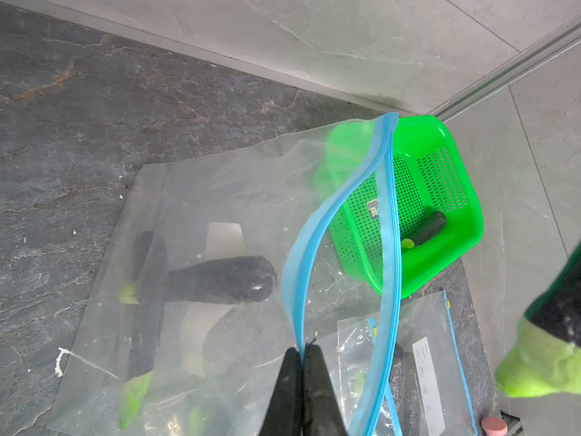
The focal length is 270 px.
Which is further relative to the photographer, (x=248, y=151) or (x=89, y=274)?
(x=248, y=151)

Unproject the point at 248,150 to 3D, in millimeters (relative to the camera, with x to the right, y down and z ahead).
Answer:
(-68, -102, 433)

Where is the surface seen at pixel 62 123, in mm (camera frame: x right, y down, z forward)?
(-268, -104, 327)

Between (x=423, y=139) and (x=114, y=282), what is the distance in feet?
2.027

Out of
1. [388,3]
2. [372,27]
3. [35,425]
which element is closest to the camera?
[35,425]

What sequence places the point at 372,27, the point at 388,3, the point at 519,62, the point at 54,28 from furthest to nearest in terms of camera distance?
the point at 519,62, the point at 372,27, the point at 388,3, the point at 54,28

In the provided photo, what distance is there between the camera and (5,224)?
284 millimetres

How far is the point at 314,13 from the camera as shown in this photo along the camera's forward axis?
420 mm

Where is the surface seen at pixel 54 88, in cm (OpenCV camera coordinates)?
(-28.1, -14.6, 33.2)

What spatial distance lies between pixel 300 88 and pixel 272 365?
45.7 cm

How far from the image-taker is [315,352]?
0.290ft

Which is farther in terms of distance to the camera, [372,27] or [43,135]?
[372,27]

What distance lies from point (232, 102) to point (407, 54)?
36.5 centimetres

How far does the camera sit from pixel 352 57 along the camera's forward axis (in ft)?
1.689

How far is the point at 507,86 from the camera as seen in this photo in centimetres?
61.7

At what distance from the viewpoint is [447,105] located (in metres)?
0.713

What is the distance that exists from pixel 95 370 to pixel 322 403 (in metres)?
0.320

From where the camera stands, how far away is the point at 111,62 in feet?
1.209

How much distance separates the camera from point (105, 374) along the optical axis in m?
0.291

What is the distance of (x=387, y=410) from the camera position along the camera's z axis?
393 mm

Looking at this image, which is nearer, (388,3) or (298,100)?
(388,3)

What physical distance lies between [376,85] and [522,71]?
1.089ft

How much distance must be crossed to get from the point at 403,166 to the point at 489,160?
0.825 ft
